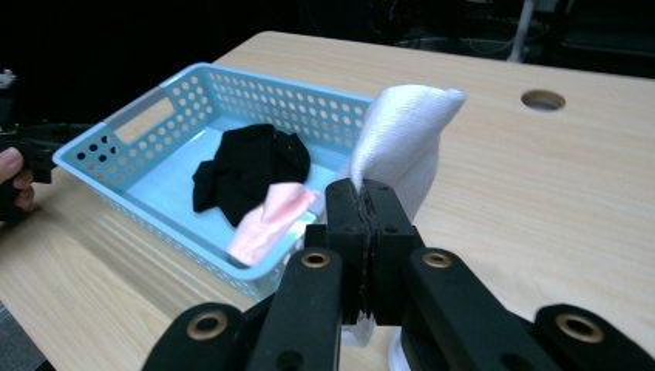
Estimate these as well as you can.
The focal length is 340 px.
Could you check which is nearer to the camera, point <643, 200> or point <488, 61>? point <643, 200>
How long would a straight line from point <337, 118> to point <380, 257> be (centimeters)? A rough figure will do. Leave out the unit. 30
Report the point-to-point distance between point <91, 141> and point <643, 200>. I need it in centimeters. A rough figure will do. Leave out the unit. 55
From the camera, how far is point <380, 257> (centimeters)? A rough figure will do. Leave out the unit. 8
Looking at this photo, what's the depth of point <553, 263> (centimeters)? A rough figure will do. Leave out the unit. 28
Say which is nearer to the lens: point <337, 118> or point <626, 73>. point <337, 118>
